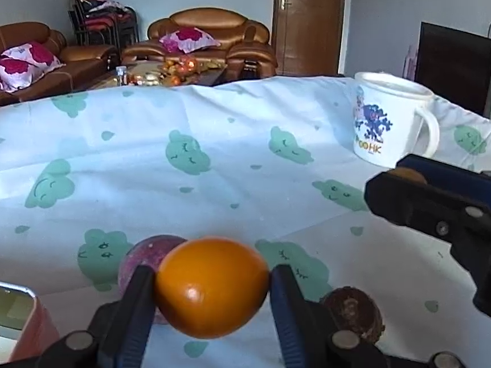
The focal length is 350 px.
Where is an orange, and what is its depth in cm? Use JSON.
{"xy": [212, 287], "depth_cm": 10.4}
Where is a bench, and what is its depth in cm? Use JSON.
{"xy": [223, 162], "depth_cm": 37.4}
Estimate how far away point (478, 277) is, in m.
0.080
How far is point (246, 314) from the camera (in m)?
0.107
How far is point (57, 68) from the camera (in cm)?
271.4
